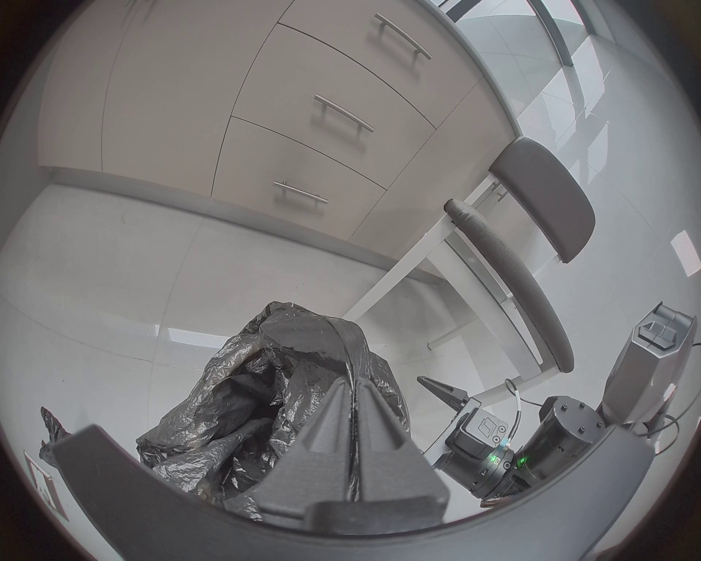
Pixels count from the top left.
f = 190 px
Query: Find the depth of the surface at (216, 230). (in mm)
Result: The camera is 507 millimetres from the surface at (216, 230).
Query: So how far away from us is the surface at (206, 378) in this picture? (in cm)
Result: The depth is 11.6 centimetres.
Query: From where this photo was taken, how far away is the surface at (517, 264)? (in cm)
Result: About 20.9 centimetres.
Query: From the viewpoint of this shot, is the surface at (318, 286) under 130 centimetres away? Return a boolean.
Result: True
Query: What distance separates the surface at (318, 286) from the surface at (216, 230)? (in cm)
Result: approx 37.9 centimetres
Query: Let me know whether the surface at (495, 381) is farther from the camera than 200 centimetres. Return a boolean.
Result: False
